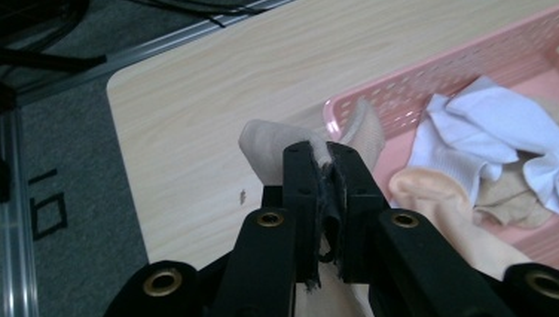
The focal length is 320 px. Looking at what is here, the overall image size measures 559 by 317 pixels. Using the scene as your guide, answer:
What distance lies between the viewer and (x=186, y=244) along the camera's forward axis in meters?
0.335

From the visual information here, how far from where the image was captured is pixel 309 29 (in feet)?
1.333

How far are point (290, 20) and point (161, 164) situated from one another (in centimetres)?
24.2

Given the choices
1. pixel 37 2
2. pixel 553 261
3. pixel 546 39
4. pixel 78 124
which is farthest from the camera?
pixel 37 2

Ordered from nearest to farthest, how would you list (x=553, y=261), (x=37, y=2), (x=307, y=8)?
(x=553, y=261)
(x=307, y=8)
(x=37, y=2)

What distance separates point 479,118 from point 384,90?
0.108m

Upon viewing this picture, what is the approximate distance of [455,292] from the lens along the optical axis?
0.052 meters

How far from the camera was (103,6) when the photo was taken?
1363mm

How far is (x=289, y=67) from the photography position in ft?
1.281

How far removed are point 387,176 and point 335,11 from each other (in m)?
0.227

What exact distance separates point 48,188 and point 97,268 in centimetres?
34.2

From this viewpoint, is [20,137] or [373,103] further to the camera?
[20,137]

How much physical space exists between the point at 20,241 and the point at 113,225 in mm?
302

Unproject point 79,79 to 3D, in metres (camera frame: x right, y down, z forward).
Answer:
(-0.751, -0.297, 1.228)

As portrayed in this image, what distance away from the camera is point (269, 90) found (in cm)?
38.4

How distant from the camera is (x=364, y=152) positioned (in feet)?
0.521

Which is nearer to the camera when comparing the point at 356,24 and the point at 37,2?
the point at 356,24

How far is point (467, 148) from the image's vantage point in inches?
11.62

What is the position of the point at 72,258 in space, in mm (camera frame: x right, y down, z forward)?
(-633, 305, 1007)

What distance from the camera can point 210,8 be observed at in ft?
4.226

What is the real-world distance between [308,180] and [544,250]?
1.059ft

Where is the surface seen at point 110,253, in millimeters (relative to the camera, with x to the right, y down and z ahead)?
(-510, 288, 995)

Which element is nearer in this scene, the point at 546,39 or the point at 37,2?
the point at 546,39
